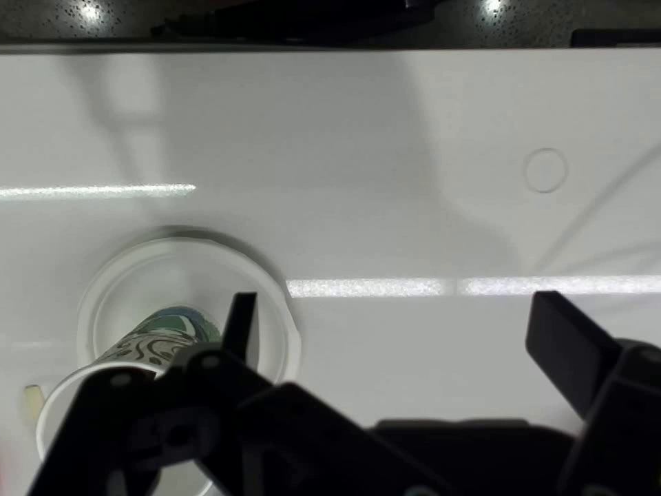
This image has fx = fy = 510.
### Has the cup at (162,337) got more than 6 inches of space between it and the camera?
Yes

### Estimate the camera's range to the spot at pixel (436,401). (Unit: inches) No need to be exact.
14 inches

### Would you say the spot at pixel (642,302) or the spot at pixel (208,354) is farther from the camera?
The spot at pixel (642,302)

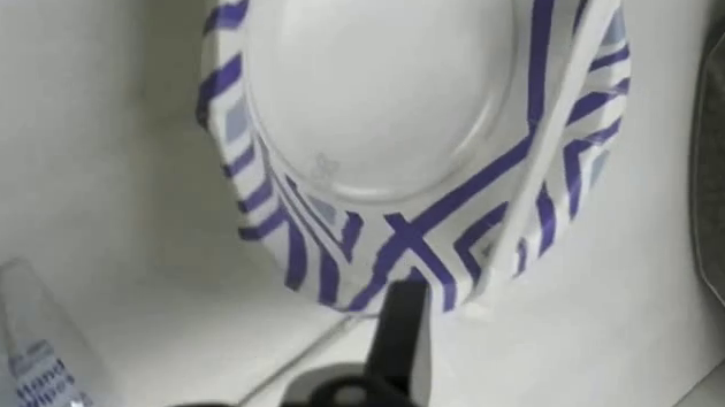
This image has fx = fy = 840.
### Has the thin straight whitish straw at (582,53) got more than 30 inches of space between it and the camera?
No

### Estimate the camera's range to the spot at pixel (237,297). (Unit: inches) No need to be exact.
10 inches

### Would you say the spot at pixel (192,244) or the spot at pixel (527,339) is farther from the camera?
The spot at pixel (527,339)

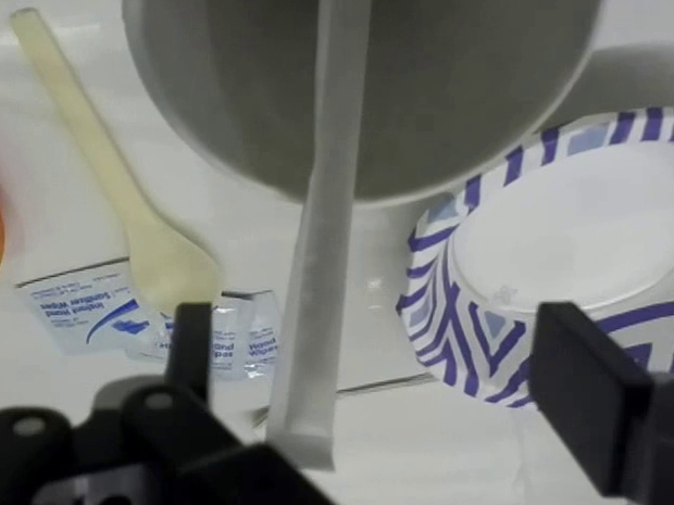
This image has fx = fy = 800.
### Has the cream spoon at (84,135) got more than 17 inches of space between it and the camera?
No

### Estimate the camera's range to the whitish translucent drinking straw at (340,125). (Unit: inches) No need to be exact.
7 inches

### Would you say the spot at pixel (211,151) or the spot at pixel (422,331) is farther from the camera?
The spot at pixel (422,331)

